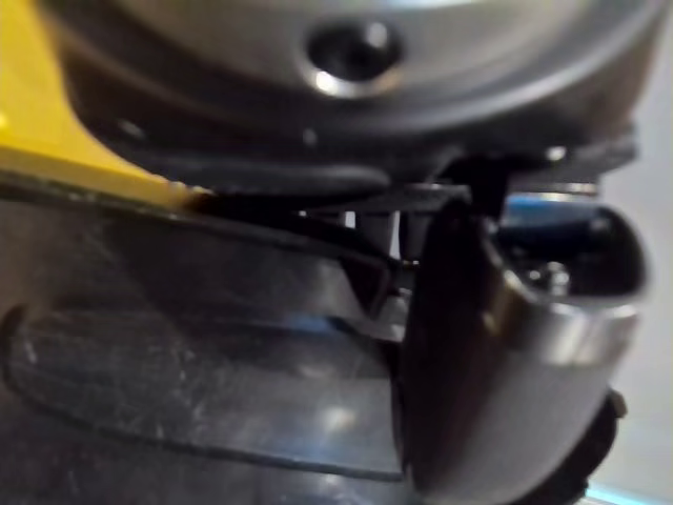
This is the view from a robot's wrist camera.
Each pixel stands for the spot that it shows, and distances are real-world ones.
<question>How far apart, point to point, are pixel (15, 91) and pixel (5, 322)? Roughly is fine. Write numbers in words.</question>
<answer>Fifteen centimetres</answer>
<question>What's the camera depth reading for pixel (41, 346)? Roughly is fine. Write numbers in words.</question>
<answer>Seven centimetres</answer>
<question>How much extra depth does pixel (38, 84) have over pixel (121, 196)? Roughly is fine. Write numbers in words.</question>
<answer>Eight centimetres</answer>
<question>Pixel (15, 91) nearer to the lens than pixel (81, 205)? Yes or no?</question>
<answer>No</answer>
